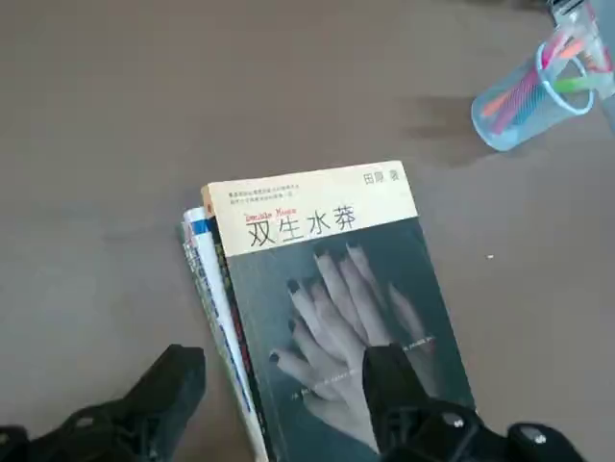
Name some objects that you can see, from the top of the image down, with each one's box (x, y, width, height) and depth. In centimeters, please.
- pink pen: [542, 27, 30, 41], 38.9 cm
- orange pen: [557, 38, 28, 22], 39.3 cm
- blue mesh pen holder: [471, 43, 123, 108], 41.5 cm
- pink pen: [492, 68, 47, 67], 41.7 cm
- green pen: [553, 73, 60, 20], 41.1 cm
- orange pen: [481, 89, 31, 28], 45.4 cm
- book with hand cover: [203, 162, 271, 300], 26.6 cm
- white and blue book: [183, 207, 84, 254], 24.5 cm

